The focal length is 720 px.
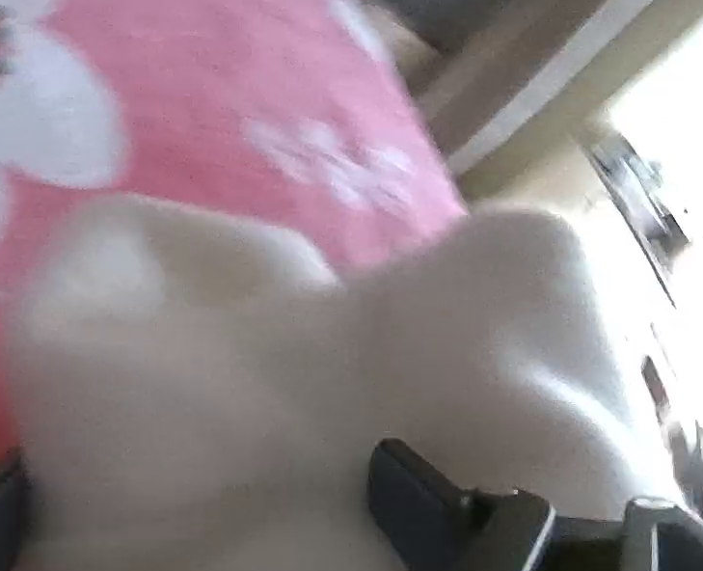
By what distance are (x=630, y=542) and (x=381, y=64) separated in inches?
26.24

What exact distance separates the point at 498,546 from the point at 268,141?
0.35 meters

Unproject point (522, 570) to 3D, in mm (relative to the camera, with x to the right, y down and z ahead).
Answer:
(22, 35, 84)

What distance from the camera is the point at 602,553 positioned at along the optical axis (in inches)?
3.66

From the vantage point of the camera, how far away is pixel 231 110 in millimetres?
400

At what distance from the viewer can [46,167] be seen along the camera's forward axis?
252 millimetres

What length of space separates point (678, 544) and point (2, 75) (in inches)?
11.25

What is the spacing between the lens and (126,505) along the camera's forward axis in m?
0.13

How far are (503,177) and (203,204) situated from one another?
1.79m

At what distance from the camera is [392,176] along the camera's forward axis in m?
0.52

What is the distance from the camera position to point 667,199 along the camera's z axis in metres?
1.90

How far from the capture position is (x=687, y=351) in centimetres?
256.6

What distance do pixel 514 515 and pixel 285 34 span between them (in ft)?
1.68

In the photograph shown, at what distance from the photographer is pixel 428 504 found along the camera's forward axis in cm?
11.6

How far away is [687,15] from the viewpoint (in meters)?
1.69

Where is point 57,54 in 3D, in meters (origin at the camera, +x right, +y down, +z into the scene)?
(-0.134, -0.109, 0.302)

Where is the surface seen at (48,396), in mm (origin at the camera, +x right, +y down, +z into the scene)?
(-58, 22, 129)
